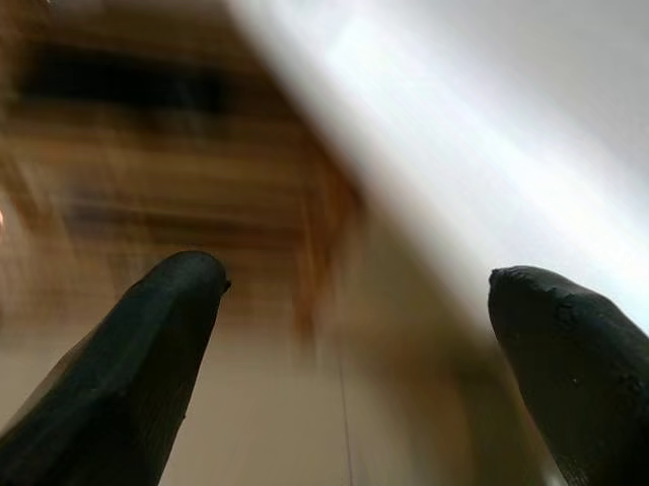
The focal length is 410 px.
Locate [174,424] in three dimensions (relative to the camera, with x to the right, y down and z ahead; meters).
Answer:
(-0.027, 0.035, 0.075)

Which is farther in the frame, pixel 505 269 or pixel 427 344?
pixel 427 344

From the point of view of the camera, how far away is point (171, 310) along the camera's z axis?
71mm

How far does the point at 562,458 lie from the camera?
7.3 cm

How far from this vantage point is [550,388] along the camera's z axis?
3.02 inches

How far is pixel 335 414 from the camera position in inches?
34.19

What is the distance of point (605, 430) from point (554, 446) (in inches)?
0.61

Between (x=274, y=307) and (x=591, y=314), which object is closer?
(x=591, y=314)

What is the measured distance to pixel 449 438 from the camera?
2.749ft

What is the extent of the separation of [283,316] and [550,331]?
2.544 ft

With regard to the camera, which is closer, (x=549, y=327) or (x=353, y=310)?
(x=549, y=327)

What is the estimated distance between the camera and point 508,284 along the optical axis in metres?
0.09

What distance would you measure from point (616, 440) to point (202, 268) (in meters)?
0.08

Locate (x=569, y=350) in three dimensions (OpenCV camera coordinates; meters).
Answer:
(0.044, 0.020, 0.071)

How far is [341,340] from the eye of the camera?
0.88 m

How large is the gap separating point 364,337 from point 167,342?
32.44 inches

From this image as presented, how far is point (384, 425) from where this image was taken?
0.87m

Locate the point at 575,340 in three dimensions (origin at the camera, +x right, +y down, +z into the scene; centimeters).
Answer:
(4.4, 1.8, 6.9)

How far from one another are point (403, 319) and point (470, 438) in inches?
11.09

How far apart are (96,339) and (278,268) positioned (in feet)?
2.30

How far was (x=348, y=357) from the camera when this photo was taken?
0.90 meters

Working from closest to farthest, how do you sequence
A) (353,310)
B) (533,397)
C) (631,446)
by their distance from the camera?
1. (631,446)
2. (533,397)
3. (353,310)

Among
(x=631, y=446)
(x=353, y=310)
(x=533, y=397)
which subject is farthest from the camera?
(x=353, y=310)
